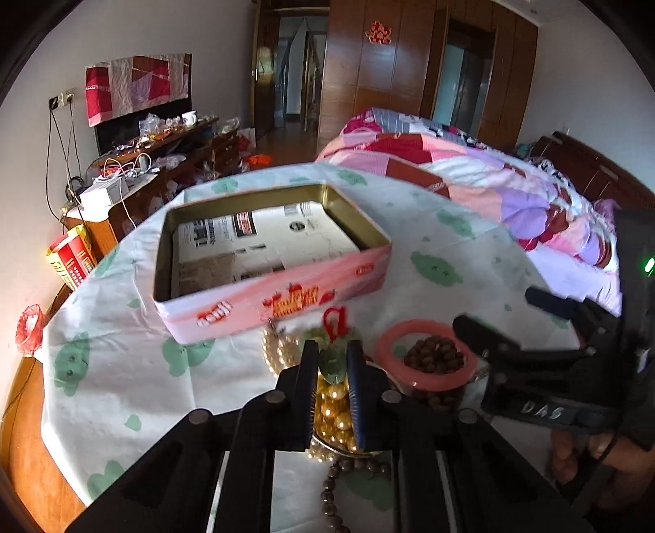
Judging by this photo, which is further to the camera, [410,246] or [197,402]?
[410,246]

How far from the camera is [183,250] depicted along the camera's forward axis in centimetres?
24.2

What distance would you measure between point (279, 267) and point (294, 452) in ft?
0.55

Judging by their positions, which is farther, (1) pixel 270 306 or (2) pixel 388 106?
(2) pixel 388 106

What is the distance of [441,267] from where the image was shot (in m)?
0.26

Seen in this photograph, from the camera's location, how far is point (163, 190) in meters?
1.07

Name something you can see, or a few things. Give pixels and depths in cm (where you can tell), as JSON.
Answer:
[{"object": "cluttered cabinet", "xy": [155, 164], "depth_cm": 97.7}, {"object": "green bracelet", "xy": [333, 365]}, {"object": "pearl strand", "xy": [278, 353]}, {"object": "dark bead strand", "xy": [328, 484]}, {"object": "open pink tin", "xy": [270, 304], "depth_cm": 18.2}]

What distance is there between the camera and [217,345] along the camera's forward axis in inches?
6.87

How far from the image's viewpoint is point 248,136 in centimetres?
234.3

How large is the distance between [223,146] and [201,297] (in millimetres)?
1875

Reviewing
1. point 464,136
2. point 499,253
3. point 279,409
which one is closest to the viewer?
point 279,409

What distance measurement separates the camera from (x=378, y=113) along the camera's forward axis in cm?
137.7

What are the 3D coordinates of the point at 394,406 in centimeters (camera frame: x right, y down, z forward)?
(2.0, 3.8, 7.0)

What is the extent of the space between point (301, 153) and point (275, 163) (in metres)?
0.48

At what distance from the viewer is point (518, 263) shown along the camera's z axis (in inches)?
10.91

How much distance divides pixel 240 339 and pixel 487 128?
3353mm

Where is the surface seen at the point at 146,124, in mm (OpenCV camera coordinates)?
(-1015, -874, 898)

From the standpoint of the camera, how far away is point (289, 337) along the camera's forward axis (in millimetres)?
186
